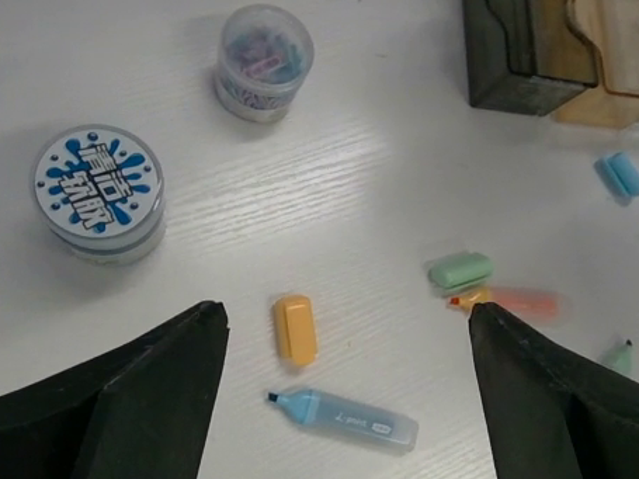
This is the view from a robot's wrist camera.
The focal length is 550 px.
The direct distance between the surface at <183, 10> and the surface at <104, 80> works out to 7.7 cm.
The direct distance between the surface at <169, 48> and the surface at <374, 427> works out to 29.2 cm.
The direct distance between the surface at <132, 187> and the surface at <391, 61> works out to 23.4 cm.
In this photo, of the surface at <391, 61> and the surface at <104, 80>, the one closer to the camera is the surface at <104, 80>.
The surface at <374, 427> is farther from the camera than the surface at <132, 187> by 6.1 cm.
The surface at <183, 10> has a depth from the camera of 39.9 cm.
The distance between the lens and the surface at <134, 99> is 37.7 cm.
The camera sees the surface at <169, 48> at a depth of 39.0 cm.
